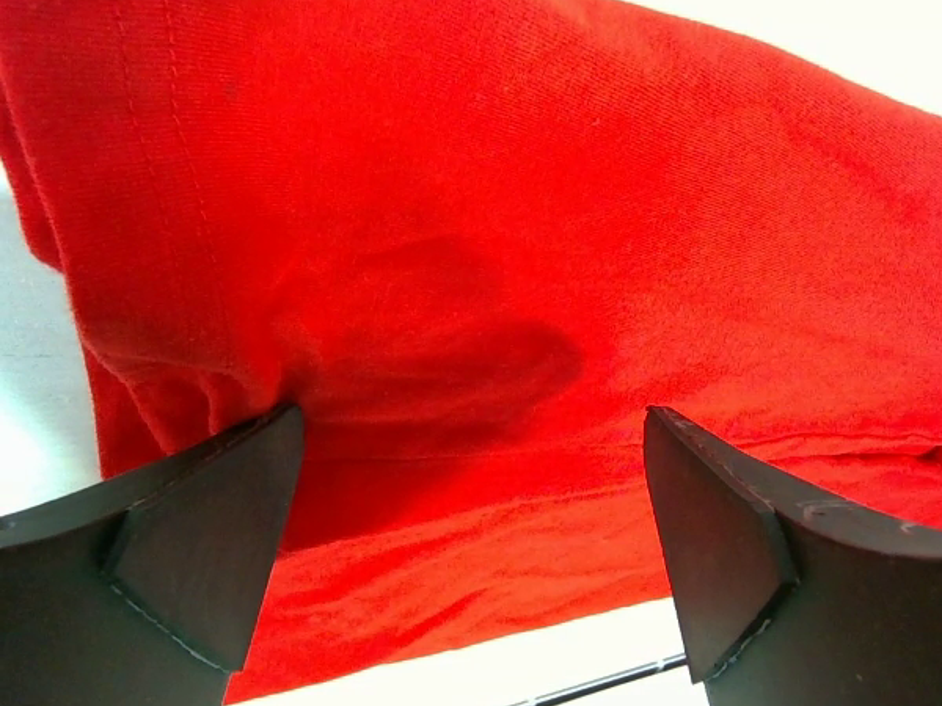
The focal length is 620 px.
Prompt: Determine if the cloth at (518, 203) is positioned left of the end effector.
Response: No

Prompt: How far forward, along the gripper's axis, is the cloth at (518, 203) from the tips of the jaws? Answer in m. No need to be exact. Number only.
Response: 0.02

